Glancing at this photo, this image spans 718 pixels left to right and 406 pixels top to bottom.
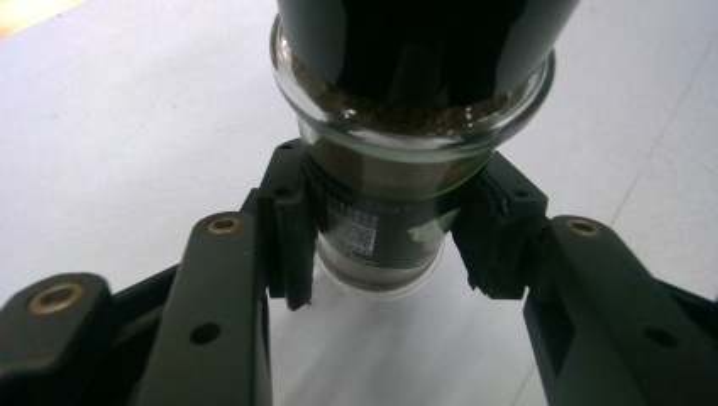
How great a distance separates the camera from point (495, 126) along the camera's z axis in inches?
2.45

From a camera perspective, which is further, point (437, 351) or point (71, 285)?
point (437, 351)

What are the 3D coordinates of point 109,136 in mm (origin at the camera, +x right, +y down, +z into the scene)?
(-114, -30, 167)

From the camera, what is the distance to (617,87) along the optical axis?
0.202m

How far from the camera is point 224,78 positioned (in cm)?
18.6

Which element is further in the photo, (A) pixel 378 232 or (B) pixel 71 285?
(A) pixel 378 232

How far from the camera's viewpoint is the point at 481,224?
0.092 metres

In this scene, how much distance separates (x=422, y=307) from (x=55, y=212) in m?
0.153

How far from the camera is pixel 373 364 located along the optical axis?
0.418ft

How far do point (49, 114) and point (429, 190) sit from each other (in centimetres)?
19.0

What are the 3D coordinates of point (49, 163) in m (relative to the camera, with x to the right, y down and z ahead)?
(-0.135, -0.017, 0.159)

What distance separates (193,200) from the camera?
15.4 centimetres

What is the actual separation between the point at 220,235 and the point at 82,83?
16.6 cm

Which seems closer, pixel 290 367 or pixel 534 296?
pixel 534 296

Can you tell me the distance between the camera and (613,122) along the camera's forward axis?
0.189 m

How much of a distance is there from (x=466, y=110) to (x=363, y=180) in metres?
0.024

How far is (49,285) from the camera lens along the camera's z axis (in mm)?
61
